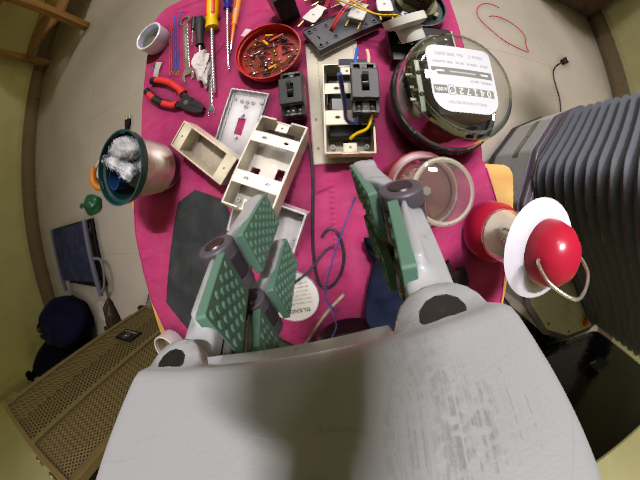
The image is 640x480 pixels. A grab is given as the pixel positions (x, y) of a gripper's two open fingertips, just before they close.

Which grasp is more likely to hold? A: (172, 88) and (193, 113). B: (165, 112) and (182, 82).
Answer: B

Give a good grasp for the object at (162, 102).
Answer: [[168, 115], [187, 81]]

